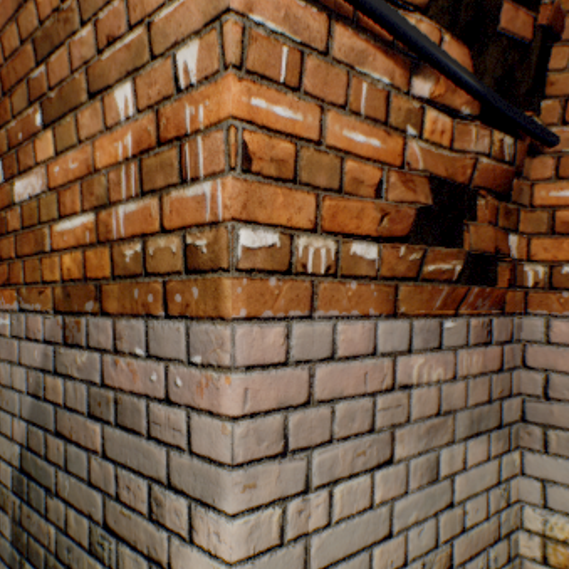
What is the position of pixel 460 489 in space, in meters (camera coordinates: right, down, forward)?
(0.52, 0.61, 1.64)

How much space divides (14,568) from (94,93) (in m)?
1.64

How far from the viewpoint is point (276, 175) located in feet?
3.51

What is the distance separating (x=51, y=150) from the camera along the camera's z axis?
156 cm

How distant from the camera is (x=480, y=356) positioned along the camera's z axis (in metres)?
1.72

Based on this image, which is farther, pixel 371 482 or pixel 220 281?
pixel 371 482

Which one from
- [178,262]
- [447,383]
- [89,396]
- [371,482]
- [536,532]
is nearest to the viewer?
[178,262]

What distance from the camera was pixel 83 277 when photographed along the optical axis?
4.73 feet

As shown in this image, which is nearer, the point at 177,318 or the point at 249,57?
the point at 249,57

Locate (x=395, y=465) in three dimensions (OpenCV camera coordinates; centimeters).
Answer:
(28, 46, 139)

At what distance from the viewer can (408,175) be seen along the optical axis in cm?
137

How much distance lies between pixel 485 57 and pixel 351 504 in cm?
129

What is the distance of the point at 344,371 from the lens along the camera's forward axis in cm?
124

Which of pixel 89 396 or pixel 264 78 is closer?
pixel 264 78

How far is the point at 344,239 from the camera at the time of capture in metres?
1.23

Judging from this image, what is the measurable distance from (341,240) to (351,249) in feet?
0.14

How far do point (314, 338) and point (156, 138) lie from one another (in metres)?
0.55

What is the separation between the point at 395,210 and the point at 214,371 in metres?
0.59

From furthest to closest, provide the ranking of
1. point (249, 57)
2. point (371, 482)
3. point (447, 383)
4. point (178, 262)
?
point (447, 383) > point (371, 482) > point (178, 262) > point (249, 57)

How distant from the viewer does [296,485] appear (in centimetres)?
113

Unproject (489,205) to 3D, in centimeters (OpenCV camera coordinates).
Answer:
(62, -24, 169)

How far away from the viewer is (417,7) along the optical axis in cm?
132

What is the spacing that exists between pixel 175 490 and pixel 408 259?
2.58 feet
